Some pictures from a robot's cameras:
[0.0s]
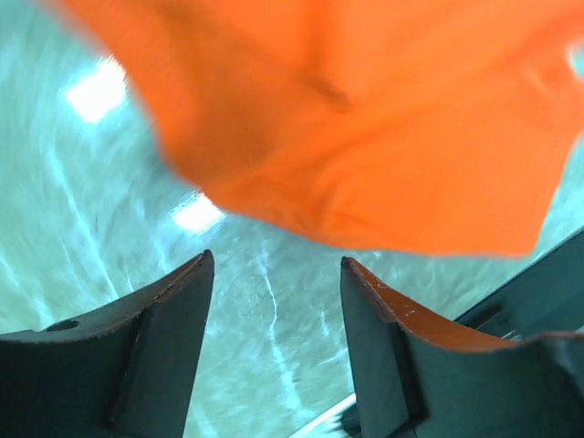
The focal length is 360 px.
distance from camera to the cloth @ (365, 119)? ~0.240 metres.
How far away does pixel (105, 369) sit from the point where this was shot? ~0.065 metres.
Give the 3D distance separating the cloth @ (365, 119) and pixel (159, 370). ~0.201 metres.
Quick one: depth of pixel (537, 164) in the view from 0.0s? ~0.295 metres.
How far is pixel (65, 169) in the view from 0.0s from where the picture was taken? ~0.207 metres.
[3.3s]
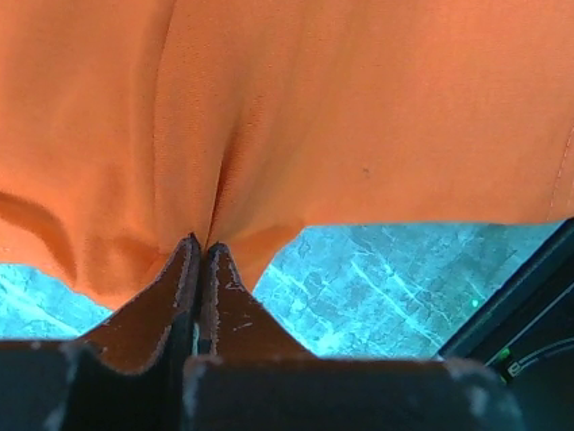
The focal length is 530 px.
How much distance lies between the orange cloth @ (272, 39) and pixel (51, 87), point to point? ~0.066 metres.
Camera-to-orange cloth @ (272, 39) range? ~0.145 metres.
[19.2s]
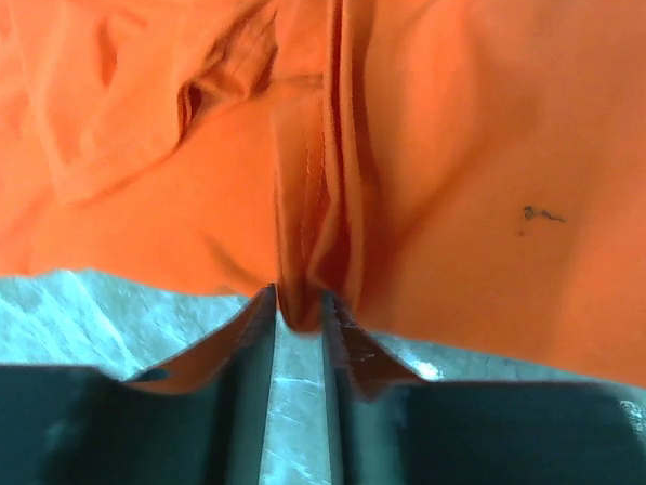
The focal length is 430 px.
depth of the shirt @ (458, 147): ~0.149 metres.
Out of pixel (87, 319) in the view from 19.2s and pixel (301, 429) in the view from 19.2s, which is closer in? Pixel (301, 429) in the view from 19.2s.
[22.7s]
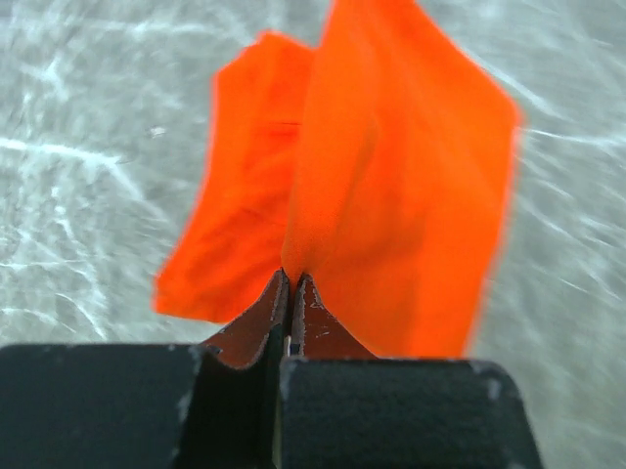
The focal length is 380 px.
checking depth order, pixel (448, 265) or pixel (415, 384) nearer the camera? Pixel (415, 384).
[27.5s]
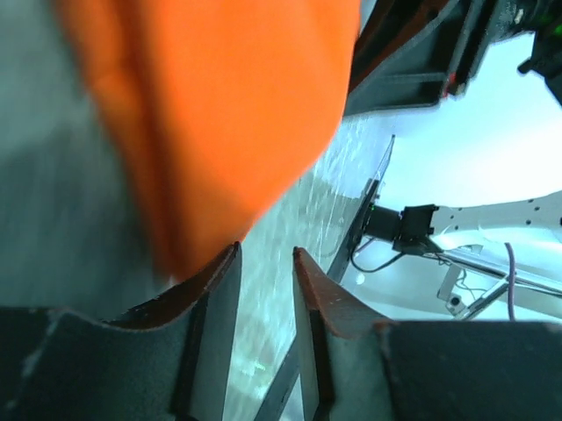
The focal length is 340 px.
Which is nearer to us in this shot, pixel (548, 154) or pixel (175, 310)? Pixel (175, 310).
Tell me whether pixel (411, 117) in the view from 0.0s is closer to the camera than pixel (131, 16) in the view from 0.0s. Nope.
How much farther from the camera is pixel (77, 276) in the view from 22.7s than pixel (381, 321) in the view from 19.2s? 0.110 metres.
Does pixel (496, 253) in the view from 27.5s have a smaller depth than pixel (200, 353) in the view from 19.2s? Nope.
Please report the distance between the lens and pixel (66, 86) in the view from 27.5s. ~0.079 metres.
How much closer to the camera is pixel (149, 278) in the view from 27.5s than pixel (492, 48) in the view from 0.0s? 0.119 metres.
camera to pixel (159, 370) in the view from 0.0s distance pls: ~0.091 metres.
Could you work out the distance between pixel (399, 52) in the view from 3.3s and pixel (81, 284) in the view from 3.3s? ~0.128 metres.
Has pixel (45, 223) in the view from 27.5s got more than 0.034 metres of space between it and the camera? Yep.
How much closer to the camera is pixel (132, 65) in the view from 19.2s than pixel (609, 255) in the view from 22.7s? 0.117 metres.
